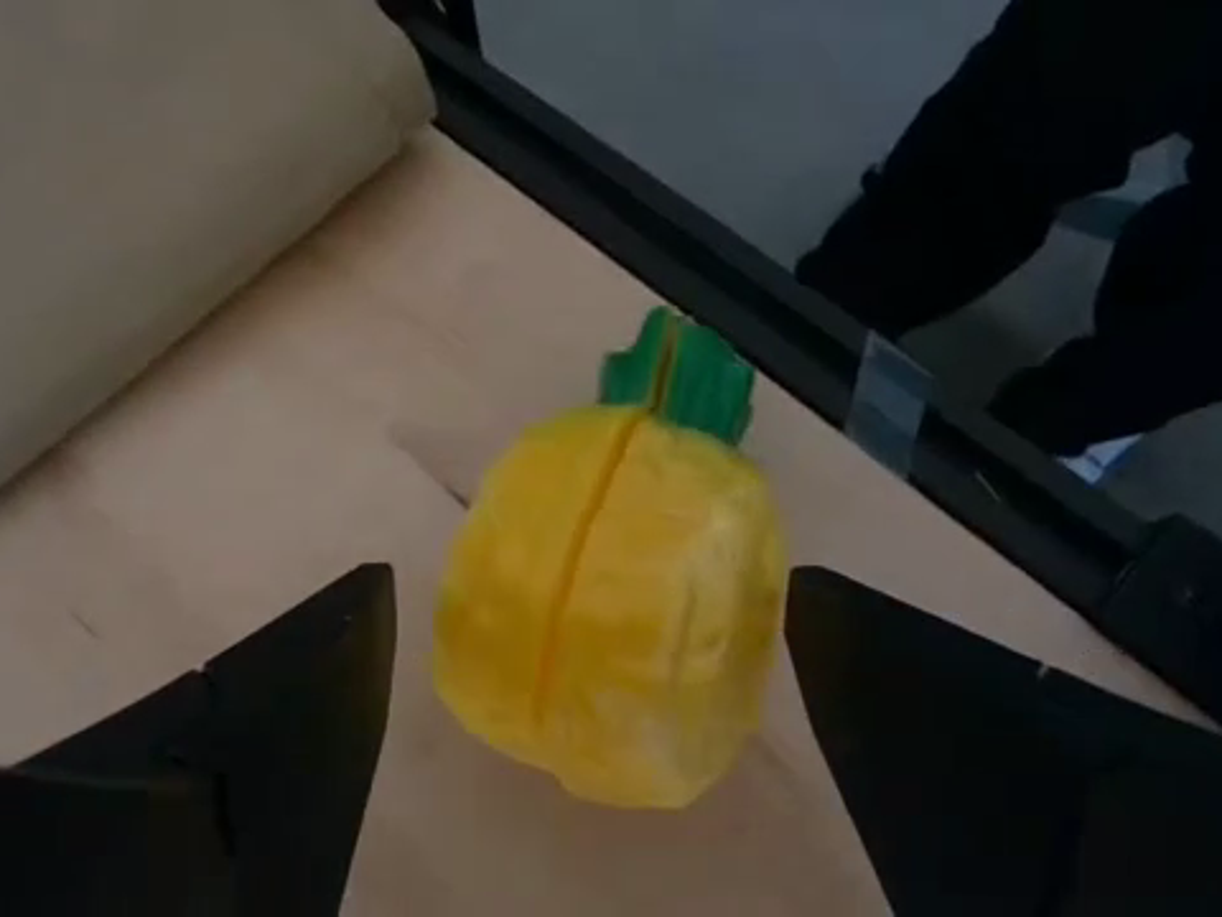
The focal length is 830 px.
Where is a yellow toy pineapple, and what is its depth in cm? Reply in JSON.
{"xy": [609, 612], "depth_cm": 10.3}
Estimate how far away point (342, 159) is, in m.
0.170
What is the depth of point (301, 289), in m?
0.171
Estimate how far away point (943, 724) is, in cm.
7.4
